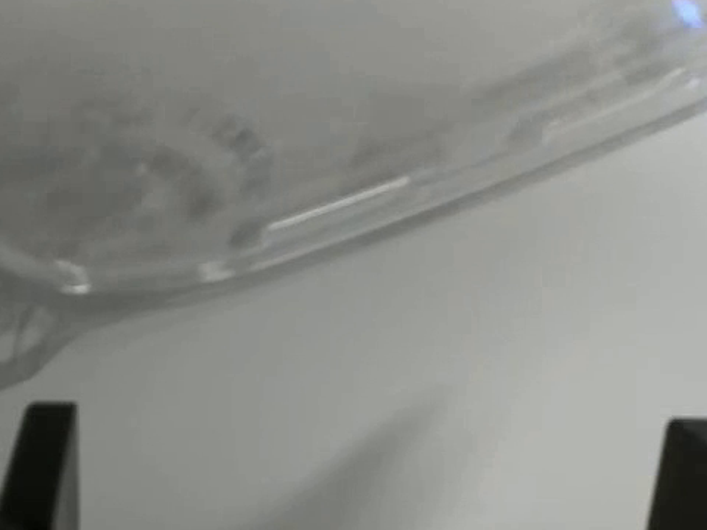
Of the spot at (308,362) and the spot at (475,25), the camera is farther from the spot at (308,362).
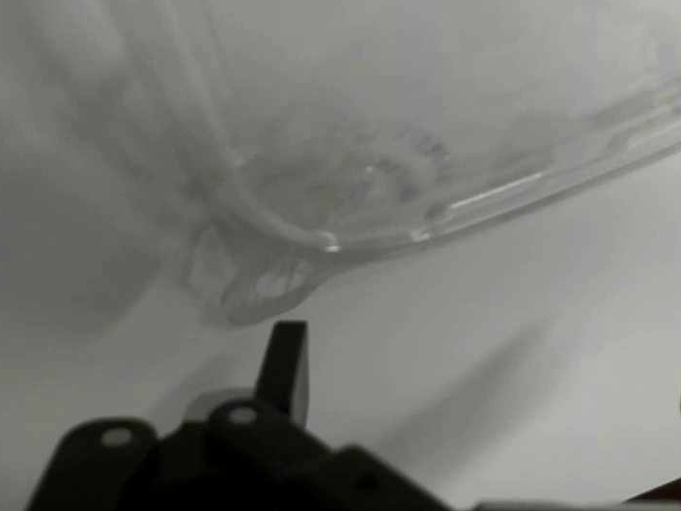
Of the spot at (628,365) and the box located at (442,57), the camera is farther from the spot at (628,365).
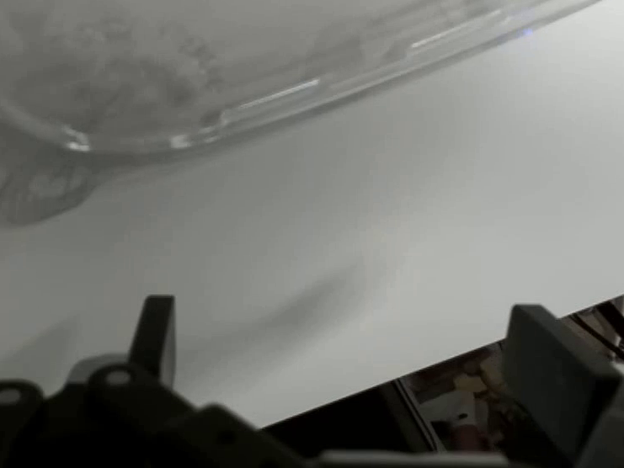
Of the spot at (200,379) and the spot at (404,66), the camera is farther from the spot at (200,379).
